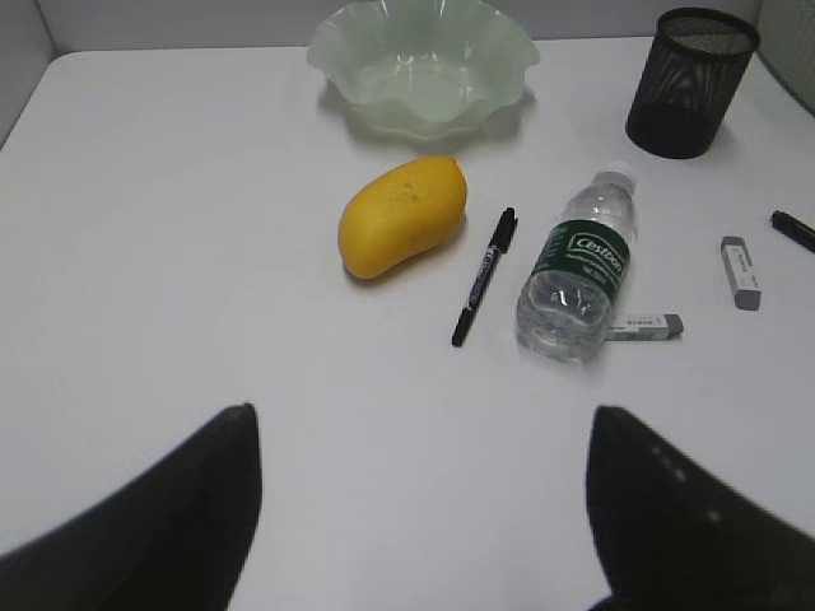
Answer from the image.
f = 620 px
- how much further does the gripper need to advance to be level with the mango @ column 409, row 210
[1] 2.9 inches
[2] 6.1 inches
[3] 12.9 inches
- 3
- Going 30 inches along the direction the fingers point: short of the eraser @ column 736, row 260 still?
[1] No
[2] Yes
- 1
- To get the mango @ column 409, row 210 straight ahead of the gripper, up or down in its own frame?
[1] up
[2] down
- 2
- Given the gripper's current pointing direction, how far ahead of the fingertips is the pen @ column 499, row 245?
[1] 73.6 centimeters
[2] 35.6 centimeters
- 2
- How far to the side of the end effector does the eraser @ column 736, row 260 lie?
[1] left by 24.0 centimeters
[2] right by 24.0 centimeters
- 2
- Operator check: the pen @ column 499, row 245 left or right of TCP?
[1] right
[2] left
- 1
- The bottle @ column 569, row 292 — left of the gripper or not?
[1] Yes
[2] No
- 2
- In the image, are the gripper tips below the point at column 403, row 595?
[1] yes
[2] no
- 2
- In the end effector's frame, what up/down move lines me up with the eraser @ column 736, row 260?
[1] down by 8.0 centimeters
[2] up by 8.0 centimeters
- 1
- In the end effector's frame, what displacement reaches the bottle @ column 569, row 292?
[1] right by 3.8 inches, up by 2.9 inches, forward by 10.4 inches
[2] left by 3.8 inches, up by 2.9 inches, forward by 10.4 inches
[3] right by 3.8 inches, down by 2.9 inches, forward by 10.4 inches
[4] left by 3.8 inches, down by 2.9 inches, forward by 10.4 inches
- 3
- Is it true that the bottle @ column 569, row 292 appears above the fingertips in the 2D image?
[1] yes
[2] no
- 1
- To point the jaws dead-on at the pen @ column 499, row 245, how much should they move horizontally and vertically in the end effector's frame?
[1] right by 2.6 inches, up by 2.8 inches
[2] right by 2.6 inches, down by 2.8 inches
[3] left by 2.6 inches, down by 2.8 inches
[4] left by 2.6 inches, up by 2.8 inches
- 2
